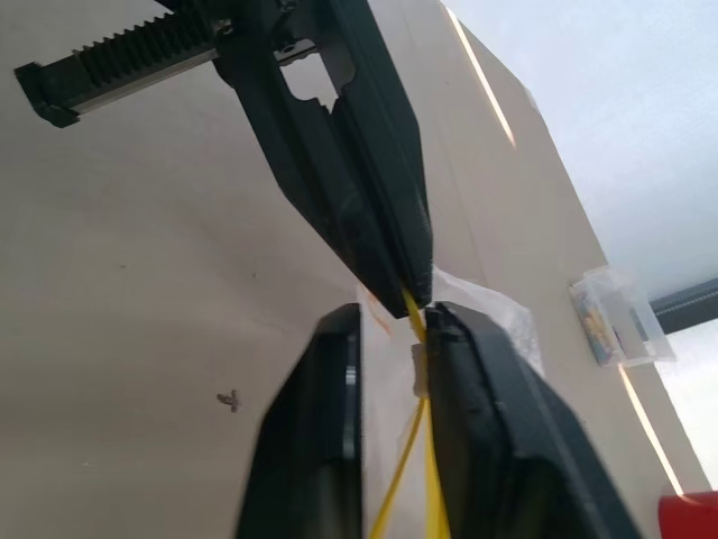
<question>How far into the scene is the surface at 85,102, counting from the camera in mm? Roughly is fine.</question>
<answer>105 millimetres</answer>
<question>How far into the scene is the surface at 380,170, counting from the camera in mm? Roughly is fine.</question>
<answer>92 millimetres</answer>
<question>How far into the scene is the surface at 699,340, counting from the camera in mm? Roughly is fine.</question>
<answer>776 millimetres</answer>
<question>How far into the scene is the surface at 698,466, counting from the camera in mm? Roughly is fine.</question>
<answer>537 millimetres</answer>
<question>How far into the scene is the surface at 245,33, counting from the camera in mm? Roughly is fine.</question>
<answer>96 millimetres</answer>
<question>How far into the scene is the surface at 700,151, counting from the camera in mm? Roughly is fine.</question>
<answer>802 millimetres</answer>
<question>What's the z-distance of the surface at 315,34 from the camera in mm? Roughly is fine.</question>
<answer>103 millimetres</answer>
